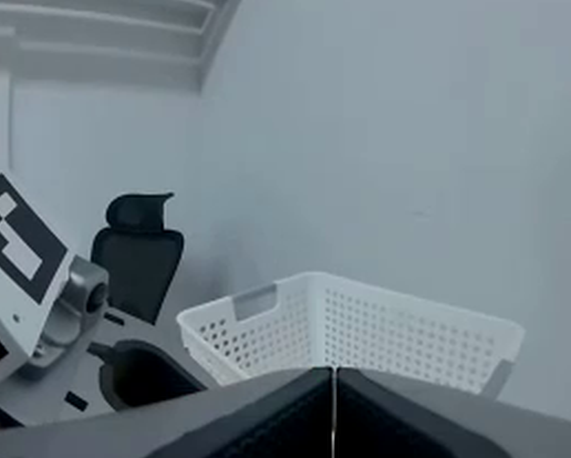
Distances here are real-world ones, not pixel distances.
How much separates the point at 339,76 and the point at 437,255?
59.7 cm

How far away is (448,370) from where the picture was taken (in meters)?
0.386

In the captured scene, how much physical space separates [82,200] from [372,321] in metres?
1.480

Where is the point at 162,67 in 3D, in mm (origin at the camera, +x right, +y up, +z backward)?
(-640, 794, -1558)

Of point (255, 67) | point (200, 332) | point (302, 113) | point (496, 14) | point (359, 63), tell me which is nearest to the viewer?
point (200, 332)

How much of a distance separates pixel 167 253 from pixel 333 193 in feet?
2.048

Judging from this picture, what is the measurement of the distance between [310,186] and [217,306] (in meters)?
0.723

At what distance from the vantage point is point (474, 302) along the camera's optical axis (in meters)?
0.717

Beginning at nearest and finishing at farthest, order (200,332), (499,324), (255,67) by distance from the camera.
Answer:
1. (499,324)
2. (200,332)
3. (255,67)

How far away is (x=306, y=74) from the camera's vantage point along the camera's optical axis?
104.4 cm

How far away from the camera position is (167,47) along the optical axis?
154.8 cm

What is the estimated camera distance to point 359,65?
0.869 meters

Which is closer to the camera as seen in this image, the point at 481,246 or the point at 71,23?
the point at 481,246

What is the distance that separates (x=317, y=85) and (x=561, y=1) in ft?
2.385

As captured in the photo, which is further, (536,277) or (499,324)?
(536,277)

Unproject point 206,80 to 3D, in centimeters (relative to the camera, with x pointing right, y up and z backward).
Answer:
(-41.5, 73.9, -160.2)

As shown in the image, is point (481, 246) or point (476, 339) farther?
point (481, 246)

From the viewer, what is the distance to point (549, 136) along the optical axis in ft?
1.722

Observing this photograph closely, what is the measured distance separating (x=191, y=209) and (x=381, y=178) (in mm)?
1193

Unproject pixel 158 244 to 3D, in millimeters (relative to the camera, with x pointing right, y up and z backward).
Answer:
(-466, -60, -1223)

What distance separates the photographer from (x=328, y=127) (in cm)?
100.5

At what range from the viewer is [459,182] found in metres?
0.704

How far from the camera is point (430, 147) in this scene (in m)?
0.748
